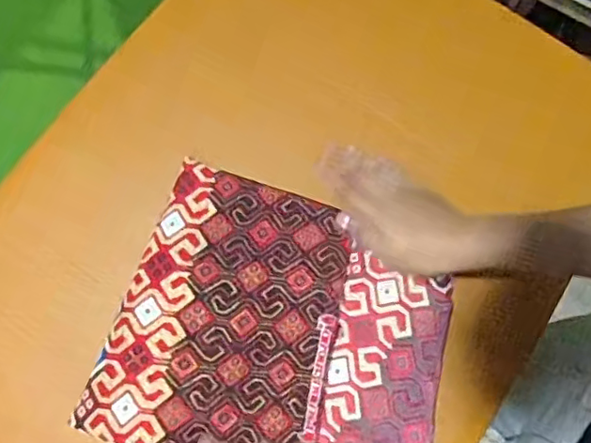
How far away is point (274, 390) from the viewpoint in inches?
18.34

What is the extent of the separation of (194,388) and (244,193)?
171mm

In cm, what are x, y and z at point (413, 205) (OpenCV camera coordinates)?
(10.1, -1.3, 47.5)

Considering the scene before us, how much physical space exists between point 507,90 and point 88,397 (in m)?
0.669

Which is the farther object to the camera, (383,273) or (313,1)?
(313,1)

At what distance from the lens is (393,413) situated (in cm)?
45.5

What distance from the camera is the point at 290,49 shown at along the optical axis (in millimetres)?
817

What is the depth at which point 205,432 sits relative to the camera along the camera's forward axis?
456 mm

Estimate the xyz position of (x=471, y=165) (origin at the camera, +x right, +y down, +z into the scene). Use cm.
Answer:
(28.1, -8.8, 89.4)

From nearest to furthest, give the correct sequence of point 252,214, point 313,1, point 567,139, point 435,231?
point 435,231
point 252,214
point 313,1
point 567,139

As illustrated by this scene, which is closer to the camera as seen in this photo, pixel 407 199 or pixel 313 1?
pixel 407 199

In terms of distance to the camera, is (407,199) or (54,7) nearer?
(407,199)

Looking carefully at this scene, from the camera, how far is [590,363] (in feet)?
1.534

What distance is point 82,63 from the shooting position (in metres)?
1.049

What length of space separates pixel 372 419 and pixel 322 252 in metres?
0.143

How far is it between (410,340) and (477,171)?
50.8 cm

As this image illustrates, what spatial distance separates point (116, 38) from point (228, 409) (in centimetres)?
82.0

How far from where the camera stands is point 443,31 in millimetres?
759

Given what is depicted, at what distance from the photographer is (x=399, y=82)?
82.9 cm

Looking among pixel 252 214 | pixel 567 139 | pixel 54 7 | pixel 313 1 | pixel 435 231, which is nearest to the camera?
pixel 435 231

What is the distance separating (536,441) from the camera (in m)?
0.453

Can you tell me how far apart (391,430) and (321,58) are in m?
0.548

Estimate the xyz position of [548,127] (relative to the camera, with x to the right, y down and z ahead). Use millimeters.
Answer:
(374, -138, 826)
